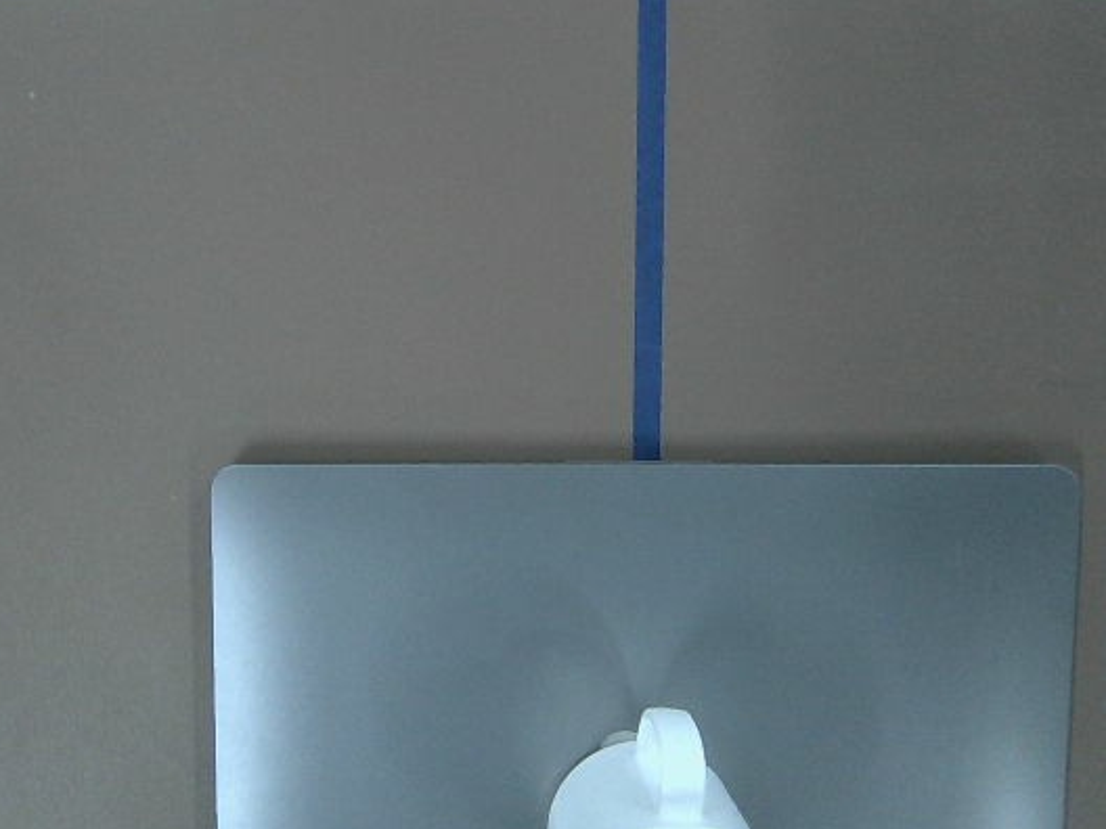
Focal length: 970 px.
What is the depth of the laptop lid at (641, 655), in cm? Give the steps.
True span ≈ 30.4 cm
Edge pixels: (214, 655), (1071, 655)
Apparent span = 1071 - 214 = 857 px
Depth = focal length * true span / apparent span = 970 * 30.4 / 857 = 34.4 cm
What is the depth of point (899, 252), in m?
0.34
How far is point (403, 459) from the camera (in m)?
0.35
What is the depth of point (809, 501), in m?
0.34
